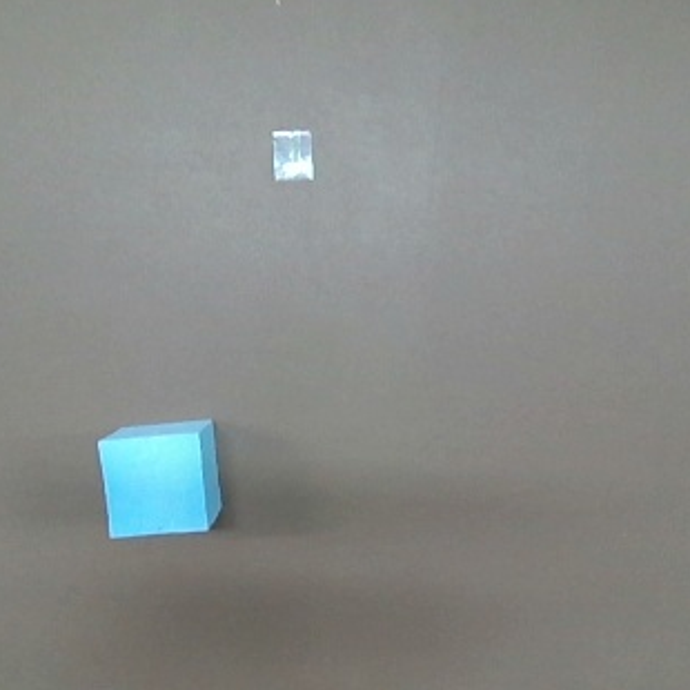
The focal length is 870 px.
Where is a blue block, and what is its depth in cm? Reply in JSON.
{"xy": [161, 468], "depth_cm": 50.6}
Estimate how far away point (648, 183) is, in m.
0.54
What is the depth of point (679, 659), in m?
0.59
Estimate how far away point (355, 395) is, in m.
0.56
